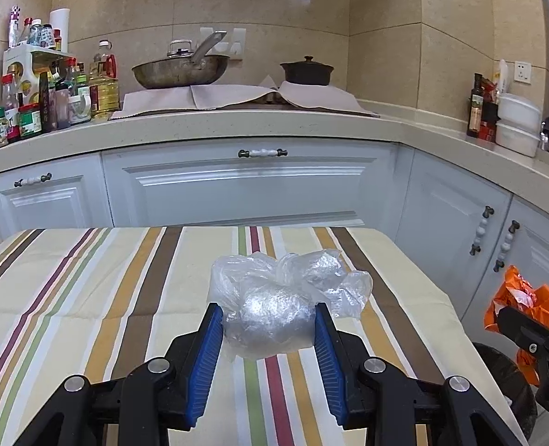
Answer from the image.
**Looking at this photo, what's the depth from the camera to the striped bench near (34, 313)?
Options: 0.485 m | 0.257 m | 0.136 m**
0.257 m

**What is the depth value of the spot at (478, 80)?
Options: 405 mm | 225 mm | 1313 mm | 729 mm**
729 mm

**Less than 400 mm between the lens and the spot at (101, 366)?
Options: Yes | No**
Yes

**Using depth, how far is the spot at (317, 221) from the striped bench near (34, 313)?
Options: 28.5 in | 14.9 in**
28.5 in

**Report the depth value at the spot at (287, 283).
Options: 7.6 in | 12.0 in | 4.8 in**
4.8 in

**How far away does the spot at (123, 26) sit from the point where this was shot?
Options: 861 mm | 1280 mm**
861 mm

